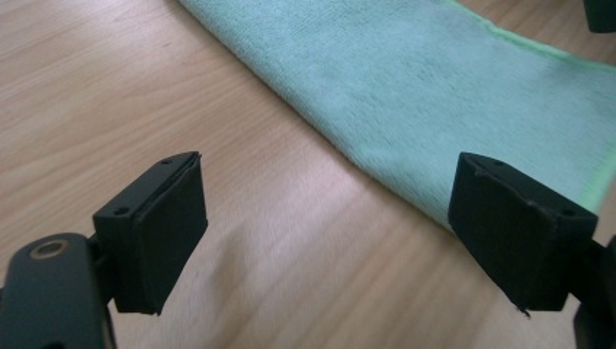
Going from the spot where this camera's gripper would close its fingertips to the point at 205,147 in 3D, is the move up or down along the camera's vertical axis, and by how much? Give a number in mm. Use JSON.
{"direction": "up", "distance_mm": 19}

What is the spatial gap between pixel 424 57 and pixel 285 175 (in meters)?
0.10

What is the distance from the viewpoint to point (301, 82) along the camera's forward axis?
0.16 m

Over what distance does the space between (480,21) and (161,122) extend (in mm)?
190

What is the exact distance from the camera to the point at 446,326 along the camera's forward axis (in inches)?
4.46

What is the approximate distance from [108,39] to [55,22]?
3.5 cm

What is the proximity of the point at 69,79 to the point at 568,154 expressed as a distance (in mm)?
247

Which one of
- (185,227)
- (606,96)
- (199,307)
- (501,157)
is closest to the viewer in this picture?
(185,227)

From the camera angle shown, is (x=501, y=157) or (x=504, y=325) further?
(x=501, y=157)

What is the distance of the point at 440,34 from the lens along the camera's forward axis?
179 mm

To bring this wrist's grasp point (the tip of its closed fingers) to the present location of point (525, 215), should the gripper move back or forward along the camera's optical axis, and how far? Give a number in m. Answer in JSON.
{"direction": "back", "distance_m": 0.042}

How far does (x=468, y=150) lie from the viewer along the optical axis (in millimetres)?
140

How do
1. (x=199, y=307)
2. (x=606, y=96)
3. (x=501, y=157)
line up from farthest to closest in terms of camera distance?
(x=606, y=96) → (x=501, y=157) → (x=199, y=307)

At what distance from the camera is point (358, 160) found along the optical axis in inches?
5.53

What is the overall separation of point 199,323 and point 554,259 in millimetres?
107

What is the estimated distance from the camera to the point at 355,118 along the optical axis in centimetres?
14.9

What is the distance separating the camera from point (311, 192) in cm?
13.5

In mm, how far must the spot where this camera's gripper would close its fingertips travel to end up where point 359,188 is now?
28

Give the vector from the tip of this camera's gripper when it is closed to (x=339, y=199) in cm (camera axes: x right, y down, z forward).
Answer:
(0.3, 0.4, 2.2)

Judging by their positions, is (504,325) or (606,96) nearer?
(504,325)

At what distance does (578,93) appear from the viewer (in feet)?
0.54

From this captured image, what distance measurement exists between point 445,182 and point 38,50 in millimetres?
215

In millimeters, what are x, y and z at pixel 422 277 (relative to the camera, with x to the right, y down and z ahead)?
(45, 40, 121)

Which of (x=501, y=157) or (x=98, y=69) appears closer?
(x=501, y=157)

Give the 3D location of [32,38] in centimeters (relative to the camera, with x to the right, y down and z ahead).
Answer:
(-15.0, -7.4, 17.1)

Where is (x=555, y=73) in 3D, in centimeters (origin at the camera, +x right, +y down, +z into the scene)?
(13.7, -5.5, 17.1)

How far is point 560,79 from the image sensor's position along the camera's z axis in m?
0.17
